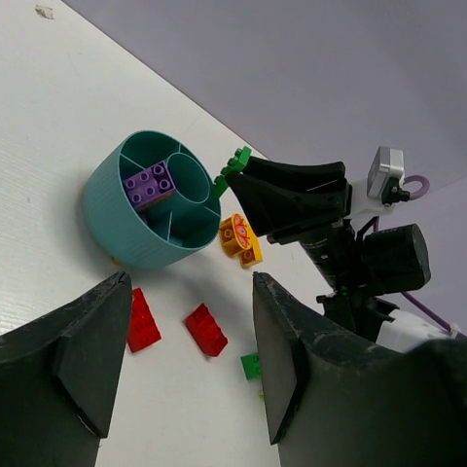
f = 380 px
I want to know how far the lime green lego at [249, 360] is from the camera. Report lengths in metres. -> 0.529 m
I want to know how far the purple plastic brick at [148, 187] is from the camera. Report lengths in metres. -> 0.375 m
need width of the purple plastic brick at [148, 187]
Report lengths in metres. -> 0.046 m
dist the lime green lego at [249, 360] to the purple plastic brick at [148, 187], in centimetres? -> 29.3 cm
